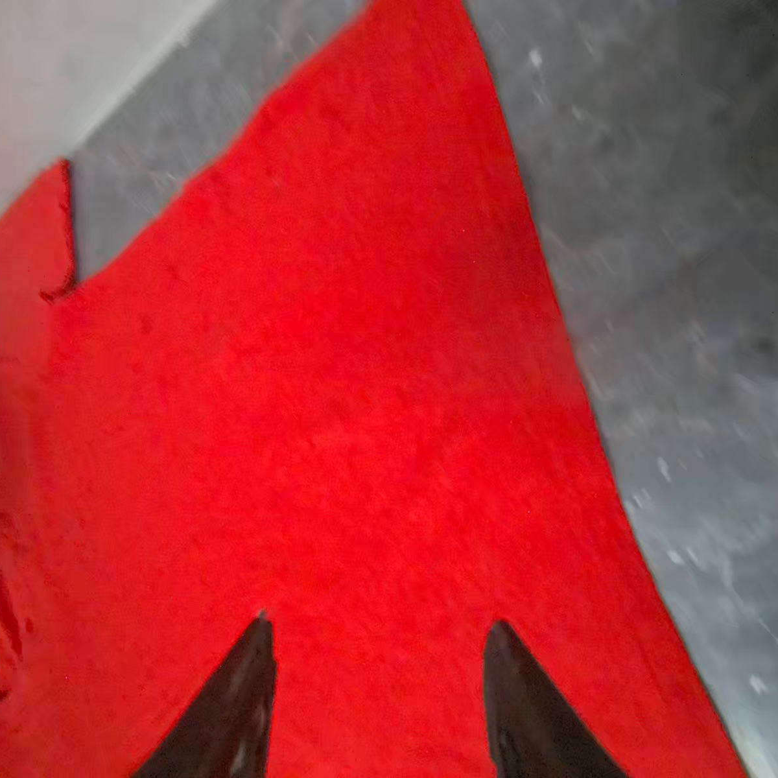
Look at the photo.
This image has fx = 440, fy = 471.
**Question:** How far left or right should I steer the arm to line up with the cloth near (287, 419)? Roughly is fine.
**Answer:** I'd say 0.05 metres left.

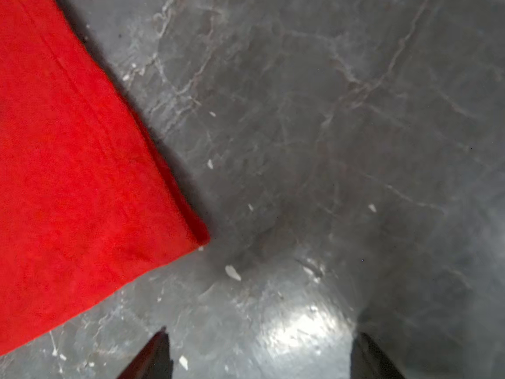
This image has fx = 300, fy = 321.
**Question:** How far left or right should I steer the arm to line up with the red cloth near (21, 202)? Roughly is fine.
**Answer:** I'd say 0.11 metres left.

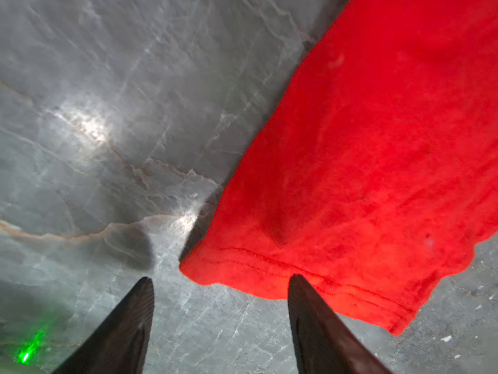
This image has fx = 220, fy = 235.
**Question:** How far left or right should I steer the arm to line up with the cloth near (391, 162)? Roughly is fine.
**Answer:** I'd say 0.08 metres right.

